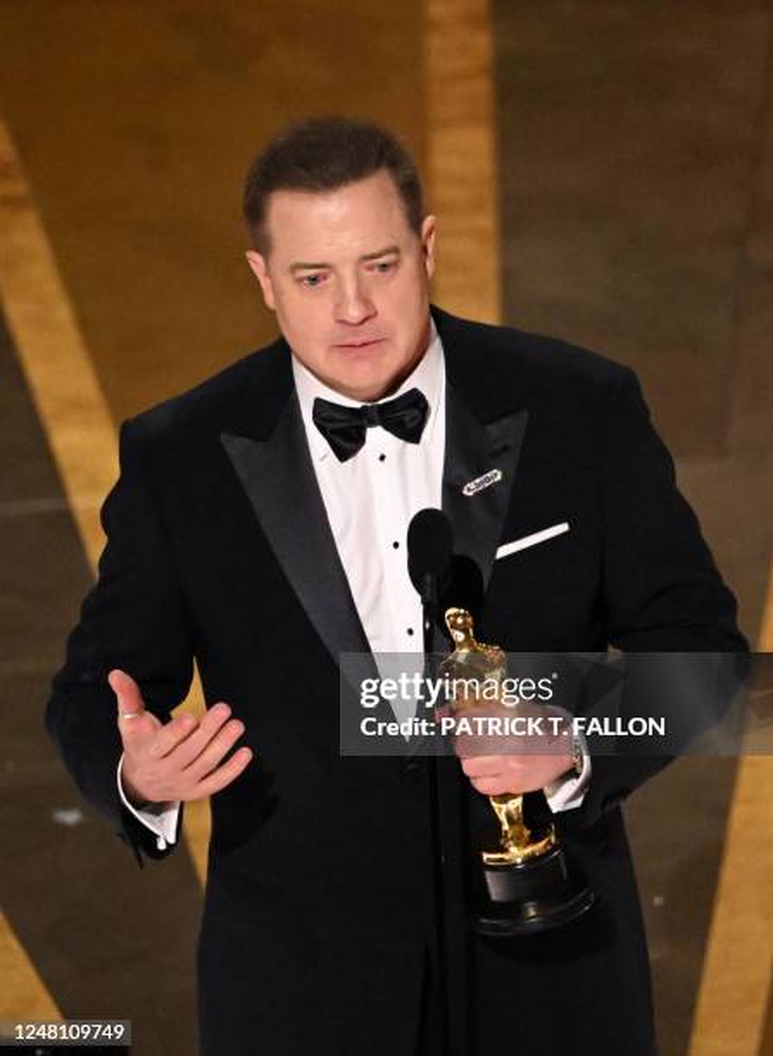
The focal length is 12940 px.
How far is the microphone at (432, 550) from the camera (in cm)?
1237.7
